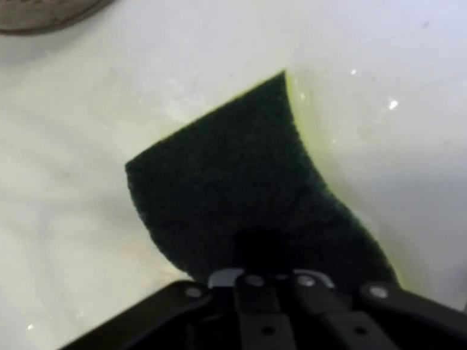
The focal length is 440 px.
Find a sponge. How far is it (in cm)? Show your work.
Pixel: (240, 208)
Edges: (176, 267), (325, 184)
Size in the image = √((325 − 176)² + (267 − 184)²) = 171 px
Actual size ≈ 6.6 cm
Distance from the camera = focal length × actual size ÷ size in the image = 440 × 6.6 ÷ 171 = 17.0 cm
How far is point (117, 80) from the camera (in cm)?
19.4
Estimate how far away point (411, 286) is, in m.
0.160
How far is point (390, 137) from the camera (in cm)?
15.4
